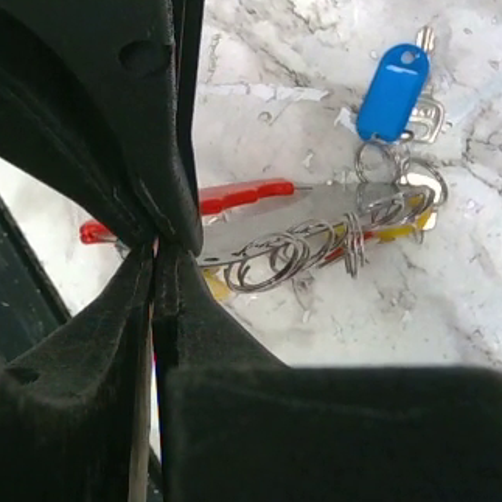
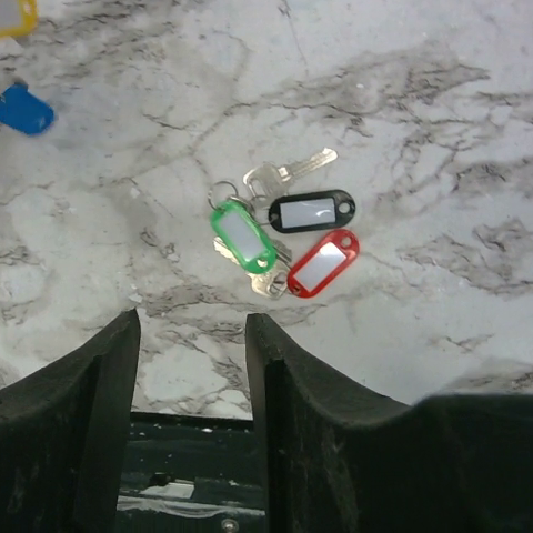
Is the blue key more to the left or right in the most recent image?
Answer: left
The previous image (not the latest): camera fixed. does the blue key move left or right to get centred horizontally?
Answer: left
